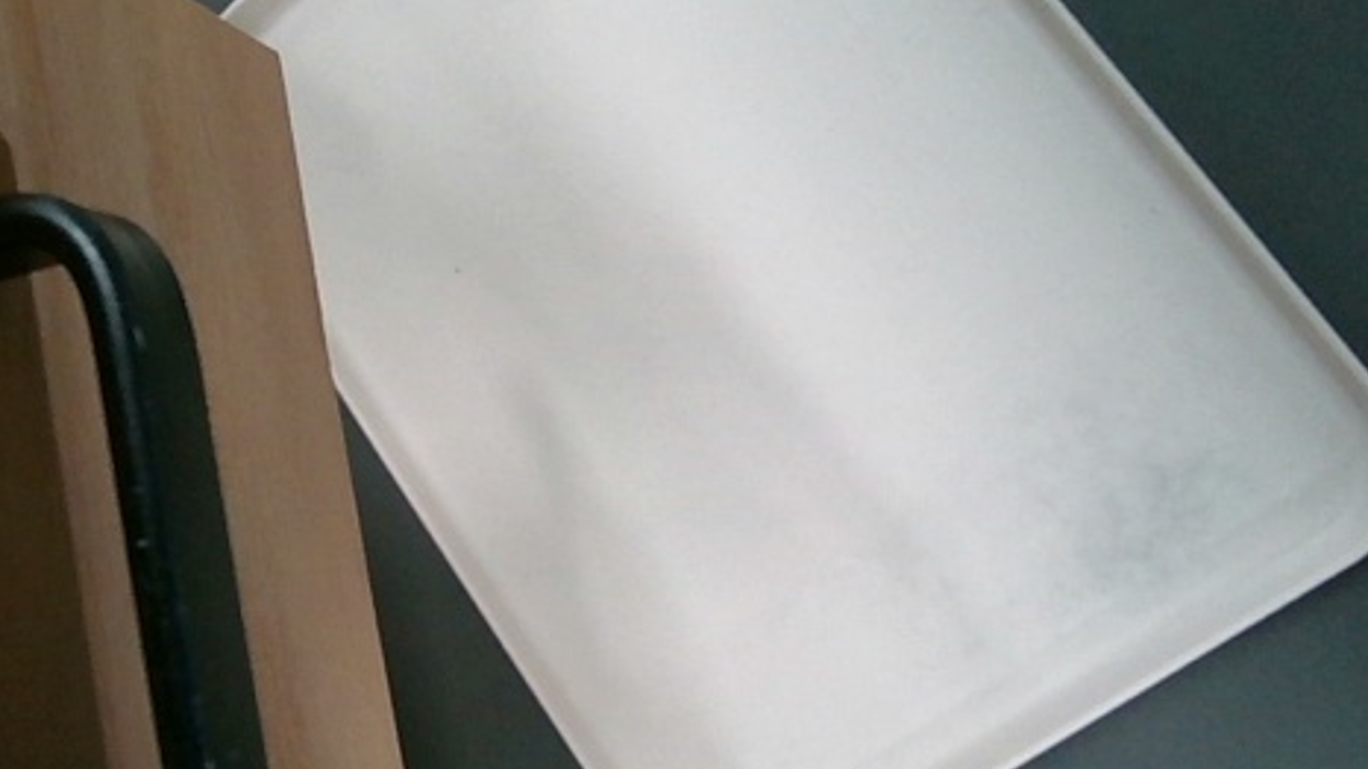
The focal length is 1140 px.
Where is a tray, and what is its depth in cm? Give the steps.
Pixel: (852, 409)
Edge pixels: (408, 491), (1092, 47)
Size in the image = √((1092 - 408)² + (491 - 47)²) = 815 px
Physical size ≈ 27.2 cm
Depth = focal length · physical size / size in the image = 1140 · 27.2 / 815 = 38.0 cm
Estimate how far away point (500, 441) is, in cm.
40.9
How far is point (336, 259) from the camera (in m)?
0.42
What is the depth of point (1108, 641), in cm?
35.2
